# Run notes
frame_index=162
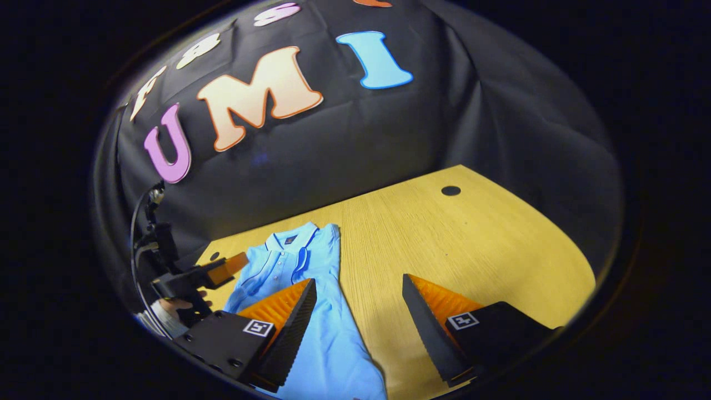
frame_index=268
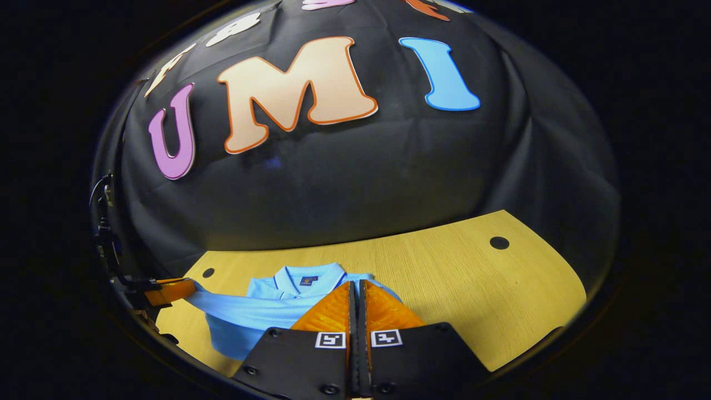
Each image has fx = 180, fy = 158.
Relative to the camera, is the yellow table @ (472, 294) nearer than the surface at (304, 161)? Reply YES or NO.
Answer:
YES
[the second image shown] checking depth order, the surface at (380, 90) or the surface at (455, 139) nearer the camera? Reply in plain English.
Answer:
It's the surface at (380, 90).
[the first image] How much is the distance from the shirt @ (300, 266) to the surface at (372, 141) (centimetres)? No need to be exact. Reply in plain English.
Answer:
About 43cm apart.
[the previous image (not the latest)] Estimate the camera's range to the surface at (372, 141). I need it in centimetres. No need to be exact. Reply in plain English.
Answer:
I'd estimate 50cm.
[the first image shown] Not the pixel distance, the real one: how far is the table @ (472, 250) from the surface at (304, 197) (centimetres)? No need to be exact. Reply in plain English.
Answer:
Around 50cm.
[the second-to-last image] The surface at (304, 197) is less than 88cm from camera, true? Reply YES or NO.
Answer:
YES
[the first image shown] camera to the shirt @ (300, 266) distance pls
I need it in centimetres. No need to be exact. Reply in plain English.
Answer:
Estimated at 35cm.
